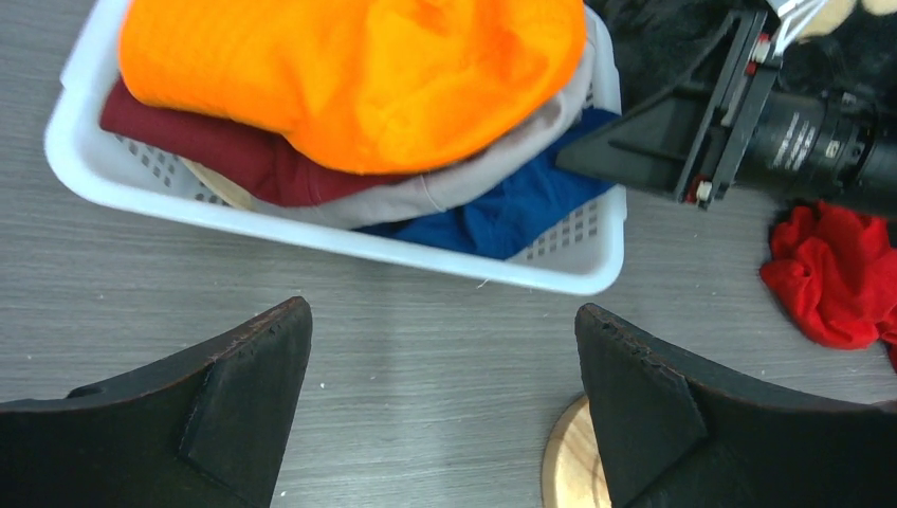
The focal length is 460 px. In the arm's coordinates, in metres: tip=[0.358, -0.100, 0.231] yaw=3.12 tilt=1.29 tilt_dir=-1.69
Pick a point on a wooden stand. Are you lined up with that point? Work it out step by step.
Wooden stand: at (574, 487)
Going straight down, the gripper lands at: (356, 389)
Gap right in the image: about 0.165 m
Gap up in the image: about -0.067 m
Image right, in the arm's axes = (cos(yaw), sin(yaw)) = (cos(3.12), sin(3.12)) = (-1.000, 0.022)
Image up, in the arm's axes = (-sin(yaw), cos(yaw)) = (-0.022, -1.000)
Move = gap right * image right + gap up * image up = 0.165 * (-1.000, 0.022) + (-0.067) * (-0.022, -1.000) = (-0.164, 0.071) m
Goal = tip + move = (0.358, -0.100) + (-0.164, 0.071) = (0.194, -0.029) m
Length of the move = sqrt((-0.164)^2 + 0.071^2) = 0.179 m
Lined up (within 0.02 m)? 0.179 >= 0.02, so no
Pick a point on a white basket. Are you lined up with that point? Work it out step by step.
White basket: at (559, 259)
Going straight down, the gripper lands at: (356, 389)
Gap right in the image: about 0.126 m
Gap up in the image: about 0.084 m
Image right, in the arm's axes = (cos(yaw), sin(yaw)) = (cos(3.12), sin(3.12)) = (-1.000, 0.022)
Image up, in the arm's axes = (-sin(yaw), cos(yaw)) = (-0.022, -1.000)
Move = gap right * image right + gap up * image up = 0.126 * (-1.000, 0.022) + 0.084 * (-0.022, -1.000) = (-0.128, -0.081) m
Goal = tip + move = (0.358, -0.100) + (-0.128, -0.081) = (0.230, -0.181) m
Length of the move = sqrt((-0.128)^2 + (-0.081)^2) = 0.151 m
Lined up (within 0.02 m)? 0.151 >= 0.02, so no
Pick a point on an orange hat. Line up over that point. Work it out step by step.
Orange hat: at (390, 82)
Going straight down, the gripper lands at: (356, 389)
Gap right in the image: about -0.016 m (as if seen from straight overhead; perspective puts the point's pixel right of the landing spot)
Gap up in the image: about 0.120 m
Image right, in the arm's axes = (cos(yaw), sin(yaw)) = (cos(3.12), sin(3.12)) = (-1.000, 0.022)
Image up, in the arm's axes = (-sin(yaw), cos(yaw)) = (-0.022, -1.000)
Move = gap right * image right + gap up * image up = -0.016 * (-1.000, 0.022) + 0.120 * (-0.022, -1.000) = (0.013, -0.120) m
Goal = tip + move = (0.358, -0.100) + (0.013, -0.120) = (0.371, -0.220) m
Length of the move = sqrt(0.013^2 + (-0.120)^2) = 0.121 m
Already lined up (within 0.02 m)? 0.121 >= 0.02, so no
